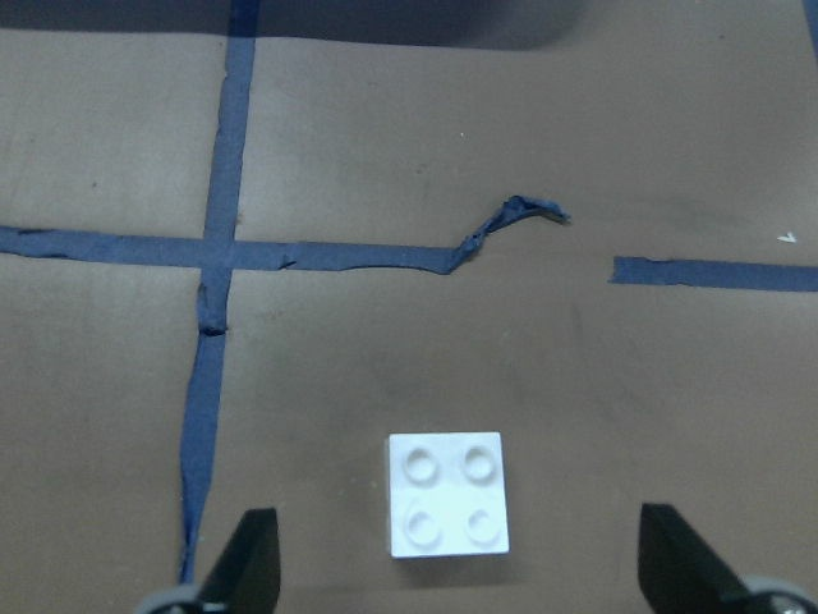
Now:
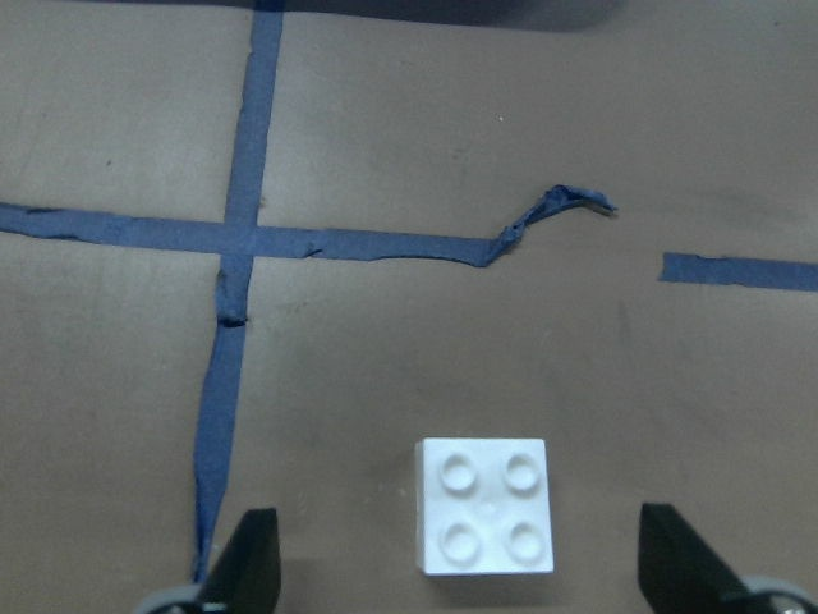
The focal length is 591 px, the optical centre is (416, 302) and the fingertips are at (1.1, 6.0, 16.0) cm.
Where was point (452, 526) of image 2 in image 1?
[416, 513]
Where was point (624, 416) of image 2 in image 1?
[576, 409]
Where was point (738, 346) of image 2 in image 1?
[683, 341]
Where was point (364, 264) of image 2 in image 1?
[335, 274]
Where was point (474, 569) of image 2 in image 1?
[436, 552]
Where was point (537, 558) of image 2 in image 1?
[493, 540]
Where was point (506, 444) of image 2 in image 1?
[465, 438]
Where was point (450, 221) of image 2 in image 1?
[415, 232]
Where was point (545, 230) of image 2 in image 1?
[503, 239]
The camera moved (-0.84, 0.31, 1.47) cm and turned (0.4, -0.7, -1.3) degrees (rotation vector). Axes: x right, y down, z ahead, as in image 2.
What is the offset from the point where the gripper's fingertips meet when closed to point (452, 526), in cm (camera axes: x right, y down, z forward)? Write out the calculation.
Match in image 1: (416, 513)
Lens distortion: small
Corrected for the turn = (416, 513) rotated by (-0.4, 0.7, 1.3) degrees = (418, 518)
Shift in x = 418 - 452 = -34 px
Pixels from centre = 418 - 416 = 2 px
Depth = (focal length * move right - pixels from centre * move ahead) / shift = (591 * (-0.84) - 2 * 1.47) / (-34) = (-496.44 - 2.94) / (-34) = -499.38 / (-34) = 14.7 cm
Right of the camera = (x - centre x) * depth / focal length = (452 - 416) * 14.7 / 591 = 0.9 cm
Down from the camera = (y - centre y) * depth / focal length = (526 - 302) * 14.7 / 591 = 5.6 cm
From the fingertips = (right, down, depth) - fingertips = (0.9, 5.6, 14.7) - (1.1, 6.0, 16.0) = (-0.2, -0.4, -1.3) cm
Is that point where the fingertips would close? yes
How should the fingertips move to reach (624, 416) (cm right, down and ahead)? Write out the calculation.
Match in image 1: (576, 409)
Lens distortion: small
Corrected for the turn = (576, 409) rotated by (-0.4, 0.7, 1.3) degrees = (581, 417)
Shift in x = 581 - 624 = -43 px
Pixels from centre = 581 - 416 = 165 px
Depth = (focal length * move right - pixels from centre * move ahead) / shift = (591 * (-0.84) - 165 * 1.47) / (-43) = (-496.44 - 242.55) / (-43) = -738.99 / (-43) = 17.2 cm
Right of the camera = (x - centre x) * depth / focal length = (624 - 416) * 17.2 / 591 = 6.1 cm
Down from the camera = (y - centre y) * depth / focal length = (416 - 302) * 17.2 / 591 = 3.3 cm
From the fingertips = (right, down, depth) - fingertips = (6.1, 3.3, 17.2) - (1.1, 6.0, 16.0) = (5.0, -2.7, 1.2) cm
Is that point where the fingertips would close? no
